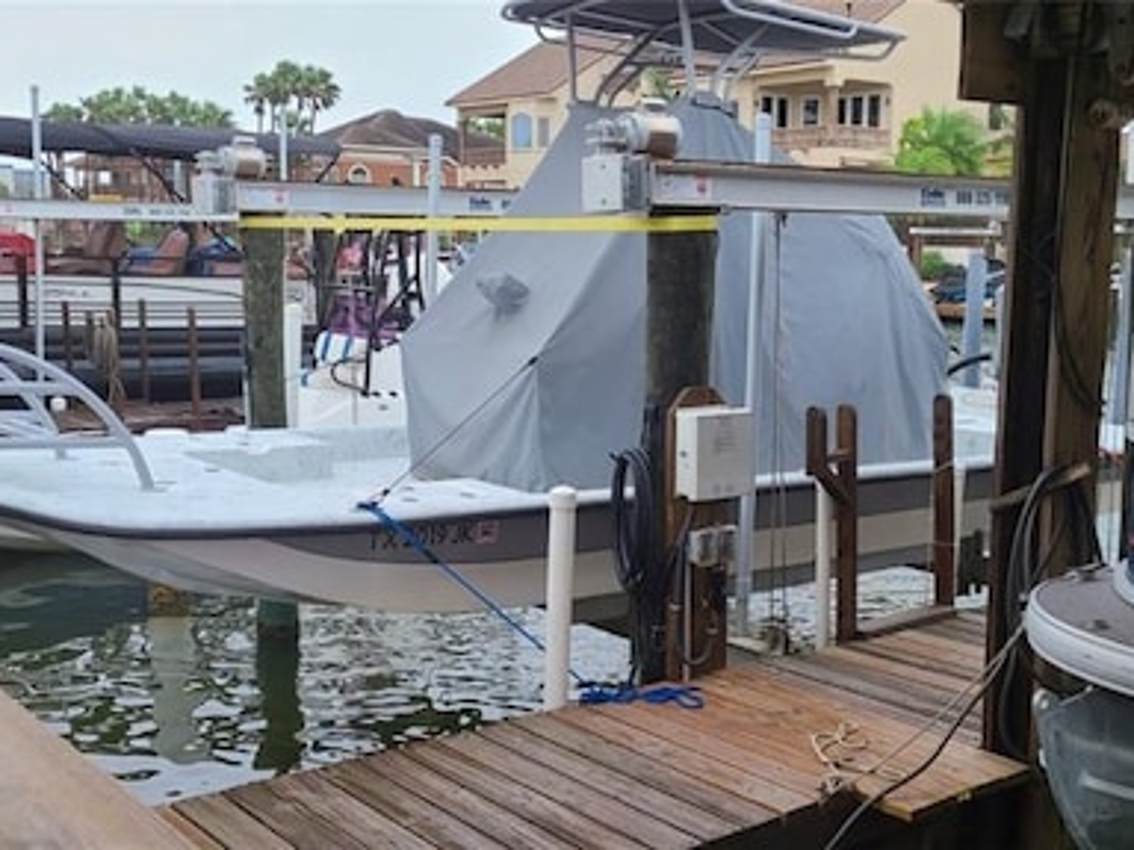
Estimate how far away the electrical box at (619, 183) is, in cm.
491.4
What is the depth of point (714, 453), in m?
5.04
